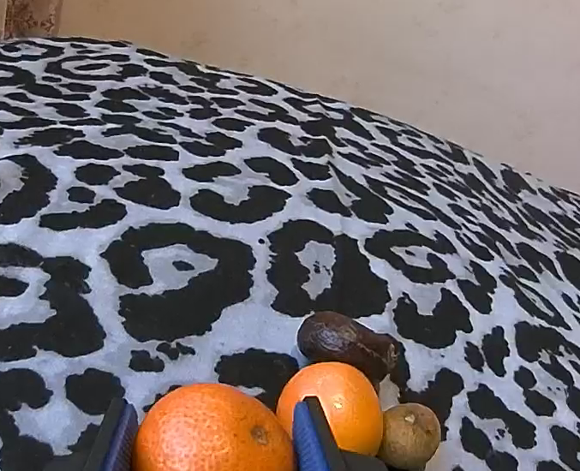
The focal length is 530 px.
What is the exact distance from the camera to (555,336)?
29.7 centimetres

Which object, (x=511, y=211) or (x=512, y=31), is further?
(x=512, y=31)

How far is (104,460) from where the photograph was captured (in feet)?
0.288

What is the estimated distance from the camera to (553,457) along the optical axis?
216 millimetres

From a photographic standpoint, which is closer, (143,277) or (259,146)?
(143,277)

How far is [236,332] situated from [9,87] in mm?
269

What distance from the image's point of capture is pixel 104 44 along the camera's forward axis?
0.468 m

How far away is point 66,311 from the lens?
196mm

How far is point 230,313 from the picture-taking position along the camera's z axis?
0.227 meters

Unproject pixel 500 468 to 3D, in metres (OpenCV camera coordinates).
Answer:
(0.096, 0.099, 0.202)

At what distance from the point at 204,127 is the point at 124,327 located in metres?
0.210

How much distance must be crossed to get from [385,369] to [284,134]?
25.0 cm

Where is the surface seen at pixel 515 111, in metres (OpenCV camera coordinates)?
(0.548, -0.301, 1.168)

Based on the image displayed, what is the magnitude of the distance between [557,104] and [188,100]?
1068 mm

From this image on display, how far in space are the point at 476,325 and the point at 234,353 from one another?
5.77 inches

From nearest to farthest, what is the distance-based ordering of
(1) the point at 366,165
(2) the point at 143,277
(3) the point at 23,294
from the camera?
(3) the point at 23,294 → (2) the point at 143,277 → (1) the point at 366,165

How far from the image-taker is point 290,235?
285 millimetres

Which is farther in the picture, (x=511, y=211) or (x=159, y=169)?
(x=511, y=211)

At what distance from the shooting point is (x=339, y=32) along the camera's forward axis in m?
1.125

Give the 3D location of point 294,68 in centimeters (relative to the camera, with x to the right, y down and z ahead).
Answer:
(1.7, -38.3, 116.8)

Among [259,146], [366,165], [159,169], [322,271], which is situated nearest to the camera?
[322,271]

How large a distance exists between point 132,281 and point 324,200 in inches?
5.80

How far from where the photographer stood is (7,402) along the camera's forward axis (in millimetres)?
153
